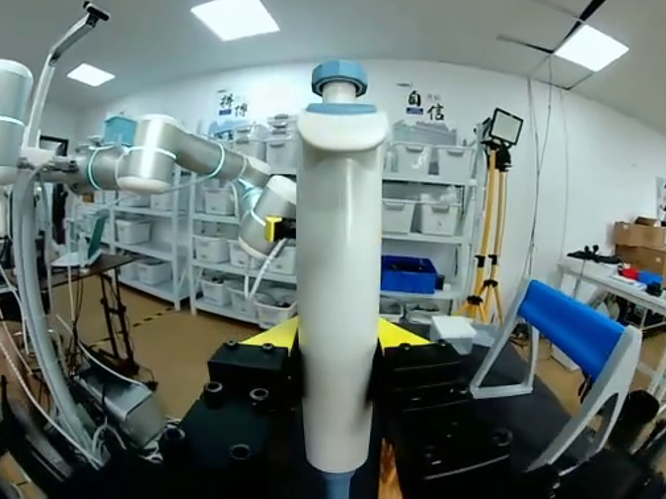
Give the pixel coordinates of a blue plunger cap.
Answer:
(340, 74)

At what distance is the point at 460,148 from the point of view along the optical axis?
176.1cm

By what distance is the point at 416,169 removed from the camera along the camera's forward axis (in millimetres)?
1894

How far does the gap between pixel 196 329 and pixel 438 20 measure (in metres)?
3.23

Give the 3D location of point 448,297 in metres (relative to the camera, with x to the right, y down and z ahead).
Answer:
(0.854, 0.375, 1.933)

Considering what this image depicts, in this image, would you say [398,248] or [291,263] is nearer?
[291,263]

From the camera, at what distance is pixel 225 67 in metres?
2.51

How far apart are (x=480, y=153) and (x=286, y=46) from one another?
203.0 cm

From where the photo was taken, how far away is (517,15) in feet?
3.69

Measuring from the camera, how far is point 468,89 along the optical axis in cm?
213.6

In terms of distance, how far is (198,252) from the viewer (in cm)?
230.1

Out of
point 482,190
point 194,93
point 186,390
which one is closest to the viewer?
point 186,390

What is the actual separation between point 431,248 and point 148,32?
11.166ft

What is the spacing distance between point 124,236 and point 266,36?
2591 mm

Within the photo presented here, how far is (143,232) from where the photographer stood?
270.7 cm

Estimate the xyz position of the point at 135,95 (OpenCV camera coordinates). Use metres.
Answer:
(-2.948, -2.147, 2.854)

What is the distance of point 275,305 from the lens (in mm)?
2209

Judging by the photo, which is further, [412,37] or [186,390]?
[412,37]
